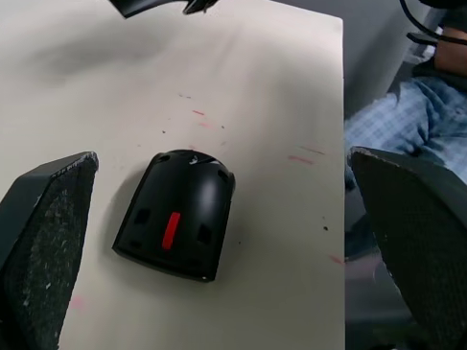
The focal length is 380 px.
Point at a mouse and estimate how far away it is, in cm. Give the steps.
Pixel: (172, 232)
Edges: (133, 195), (225, 226)
Size in pixels = √((225 − 133)² + (226 − 195)²) = 97 px
True size ≈ 5.6 cm
Depth = focal length × true size ÷ size in pixels = 380 × 5.6 ÷ 97 = 21.9 cm
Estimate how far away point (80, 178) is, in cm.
9.1
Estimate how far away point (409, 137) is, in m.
0.917
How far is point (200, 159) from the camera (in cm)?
24.4
